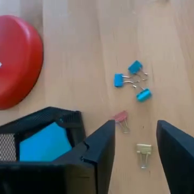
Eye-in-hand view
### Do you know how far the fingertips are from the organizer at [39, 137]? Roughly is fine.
about 16 centimetres

